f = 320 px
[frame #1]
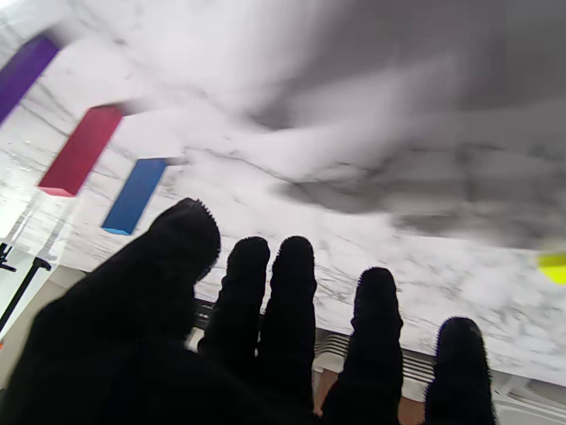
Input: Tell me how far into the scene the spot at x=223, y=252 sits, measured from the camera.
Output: The depth is 30.3 centimeters.
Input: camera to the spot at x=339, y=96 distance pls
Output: The depth is 10.2 centimeters.
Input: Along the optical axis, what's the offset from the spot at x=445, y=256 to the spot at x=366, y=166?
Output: Just about -5.0 centimeters.
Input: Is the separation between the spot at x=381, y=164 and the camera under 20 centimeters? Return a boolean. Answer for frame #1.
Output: true
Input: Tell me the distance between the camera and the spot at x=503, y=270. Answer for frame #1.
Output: The camera is 17.4 centimeters from the spot at x=503, y=270.
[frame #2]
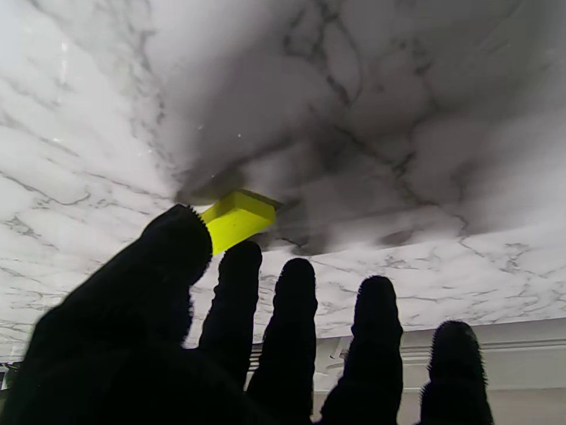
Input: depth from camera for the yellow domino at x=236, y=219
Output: It's 11.9 centimeters away.
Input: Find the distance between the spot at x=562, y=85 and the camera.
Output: Approximately 8.4 centimeters.
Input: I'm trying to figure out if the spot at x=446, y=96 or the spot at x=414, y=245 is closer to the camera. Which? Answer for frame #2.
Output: The nearer one is the spot at x=446, y=96.
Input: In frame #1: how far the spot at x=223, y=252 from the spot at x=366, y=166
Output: Around 20.3 centimeters.
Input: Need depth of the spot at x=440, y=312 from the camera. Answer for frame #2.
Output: 34.5 centimeters or so.
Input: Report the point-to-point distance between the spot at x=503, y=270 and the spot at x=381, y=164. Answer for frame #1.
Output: Roughly 10.6 centimeters.
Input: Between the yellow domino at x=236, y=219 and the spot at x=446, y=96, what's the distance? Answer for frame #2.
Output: 7.6 centimeters
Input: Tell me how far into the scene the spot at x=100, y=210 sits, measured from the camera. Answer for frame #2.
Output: Estimated at 12.1 centimeters.
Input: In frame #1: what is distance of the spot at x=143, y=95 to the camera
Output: The spot at x=143, y=95 sits about 12.8 centimeters away.
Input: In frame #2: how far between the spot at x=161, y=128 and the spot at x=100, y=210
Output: That's roughly 5.5 centimeters.
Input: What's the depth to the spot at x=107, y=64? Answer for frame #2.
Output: It's about 7.0 centimeters away.
